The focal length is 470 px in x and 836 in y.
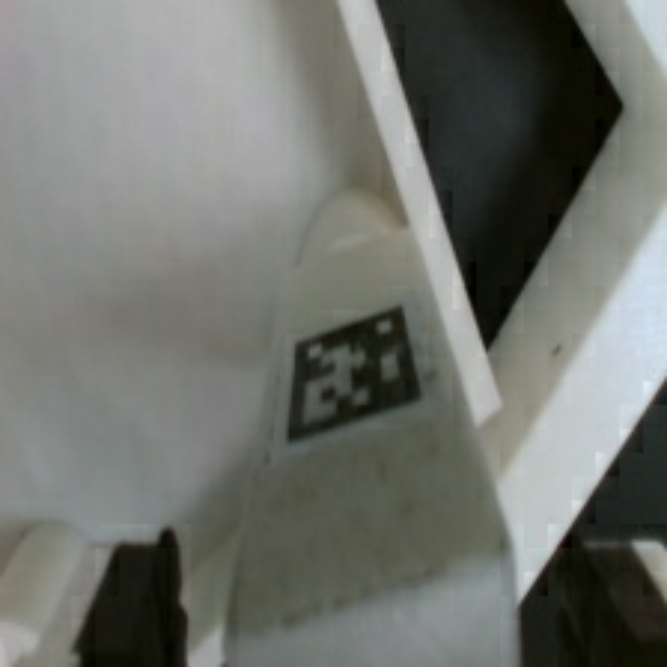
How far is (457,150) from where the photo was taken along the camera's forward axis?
4.99 inches

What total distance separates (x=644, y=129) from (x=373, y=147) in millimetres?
65

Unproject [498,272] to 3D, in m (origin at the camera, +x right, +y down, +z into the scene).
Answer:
(0.046, -0.009, 0.134)

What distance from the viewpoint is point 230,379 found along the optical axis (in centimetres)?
13.7

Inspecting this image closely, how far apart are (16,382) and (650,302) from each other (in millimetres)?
168

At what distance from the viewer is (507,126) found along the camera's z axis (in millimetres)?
125

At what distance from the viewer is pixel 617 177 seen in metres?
0.117

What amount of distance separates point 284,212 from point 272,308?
1.6cm

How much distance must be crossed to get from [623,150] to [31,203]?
15.4 cm

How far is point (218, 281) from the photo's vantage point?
13.1cm

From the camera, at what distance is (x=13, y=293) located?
131mm

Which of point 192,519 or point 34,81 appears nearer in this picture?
point 34,81

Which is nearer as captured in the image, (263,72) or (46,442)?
(263,72)

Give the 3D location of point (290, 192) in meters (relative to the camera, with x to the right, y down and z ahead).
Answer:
(-0.013, -0.021, 0.126)

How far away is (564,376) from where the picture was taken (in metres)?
0.113

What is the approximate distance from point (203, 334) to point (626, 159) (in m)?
0.113

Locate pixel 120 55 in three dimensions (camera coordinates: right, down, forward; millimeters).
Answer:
(-55, -39, 118)

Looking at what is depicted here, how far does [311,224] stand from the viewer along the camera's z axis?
0.128m

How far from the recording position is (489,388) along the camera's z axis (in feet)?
0.408

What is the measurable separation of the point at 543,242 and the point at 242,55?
0.087 metres

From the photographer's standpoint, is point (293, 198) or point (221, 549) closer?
point (293, 198)
